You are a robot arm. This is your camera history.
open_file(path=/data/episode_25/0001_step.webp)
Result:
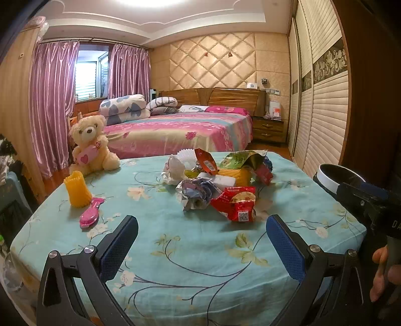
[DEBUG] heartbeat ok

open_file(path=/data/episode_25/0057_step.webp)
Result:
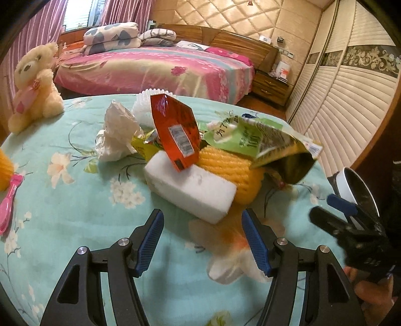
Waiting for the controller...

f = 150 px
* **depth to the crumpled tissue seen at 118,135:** 157mm
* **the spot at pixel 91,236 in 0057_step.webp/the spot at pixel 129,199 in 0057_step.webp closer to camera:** the spot at pixel 91,236 in 0057_step.webp
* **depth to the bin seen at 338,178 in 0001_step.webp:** 401mm
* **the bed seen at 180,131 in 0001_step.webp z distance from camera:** 920mm
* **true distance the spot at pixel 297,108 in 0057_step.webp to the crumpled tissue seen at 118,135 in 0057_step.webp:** 1804mm
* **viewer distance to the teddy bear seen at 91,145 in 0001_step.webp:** 435mm
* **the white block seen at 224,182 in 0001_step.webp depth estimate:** 307mm
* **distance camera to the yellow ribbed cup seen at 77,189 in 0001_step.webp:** 265mm
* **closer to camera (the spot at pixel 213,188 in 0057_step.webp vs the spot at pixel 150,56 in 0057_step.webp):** the spot at pixel 213,188 in 0057_step.webp
